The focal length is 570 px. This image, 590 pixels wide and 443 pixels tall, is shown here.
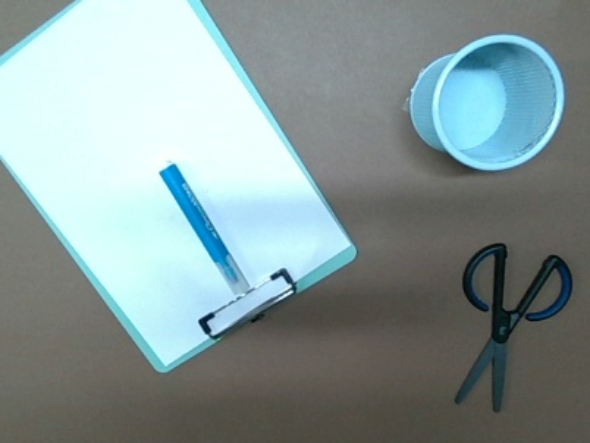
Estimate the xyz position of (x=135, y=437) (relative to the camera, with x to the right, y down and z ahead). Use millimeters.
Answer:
(-158, 215, 548)

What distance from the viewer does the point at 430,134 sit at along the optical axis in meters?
0.446

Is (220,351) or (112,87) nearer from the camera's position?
(112,87)

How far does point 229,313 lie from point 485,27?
329mm

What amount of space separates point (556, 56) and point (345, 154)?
193 mm

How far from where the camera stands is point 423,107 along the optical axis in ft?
1.431

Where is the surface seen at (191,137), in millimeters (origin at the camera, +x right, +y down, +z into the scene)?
(-89, -72, 496)

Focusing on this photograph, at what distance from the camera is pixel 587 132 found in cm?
49.1

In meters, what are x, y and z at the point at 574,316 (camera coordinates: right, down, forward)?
(0.259, 0.088, 0.519)

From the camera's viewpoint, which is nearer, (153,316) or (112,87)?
(112,87)

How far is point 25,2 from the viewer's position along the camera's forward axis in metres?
0.482

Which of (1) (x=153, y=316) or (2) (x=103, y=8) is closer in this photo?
(2) (x=103, y=8)

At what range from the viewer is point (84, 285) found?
523mm

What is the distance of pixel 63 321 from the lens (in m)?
0.529

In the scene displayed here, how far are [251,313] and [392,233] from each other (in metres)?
0.146

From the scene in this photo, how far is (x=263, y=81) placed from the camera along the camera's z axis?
1.607ft

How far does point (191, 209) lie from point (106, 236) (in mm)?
87

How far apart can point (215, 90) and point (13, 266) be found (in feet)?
0.811

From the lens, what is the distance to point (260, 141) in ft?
1.627

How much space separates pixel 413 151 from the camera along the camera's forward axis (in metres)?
0.497

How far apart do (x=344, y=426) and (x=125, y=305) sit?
23.9 centimetres
